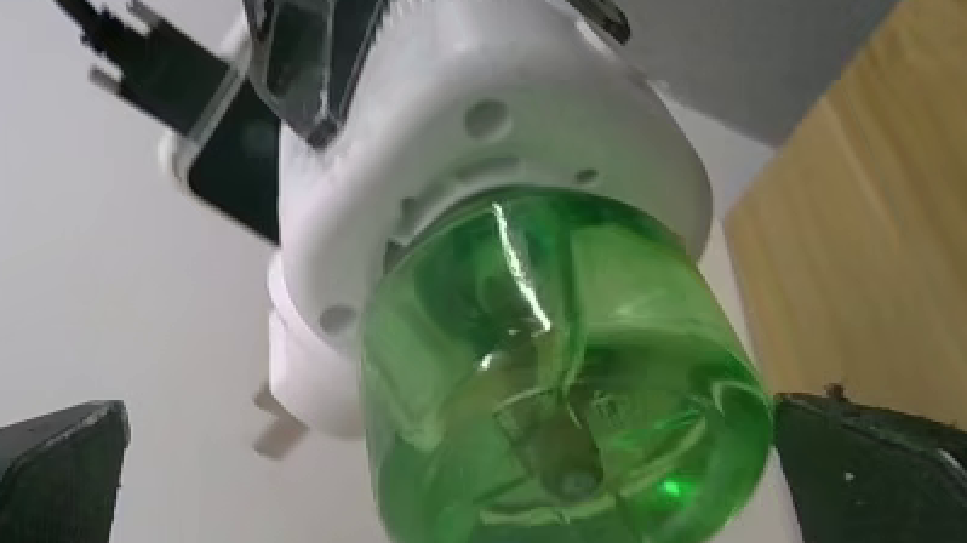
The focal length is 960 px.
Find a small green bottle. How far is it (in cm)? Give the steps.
Location: (573, 413)
Endpoints: (375, 486), (714, 303)
Span in pixels = sqrt((714 - 375)^2 + (486 - 303)^2) = 385 px
True span ≈ 4.2 cm
Distance from the camera = focal length * true span / span in pixels = 960 * 4.2 / 385 = 10.5 cm
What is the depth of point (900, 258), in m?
0.46
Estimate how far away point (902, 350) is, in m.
0.43
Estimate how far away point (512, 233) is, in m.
0.10
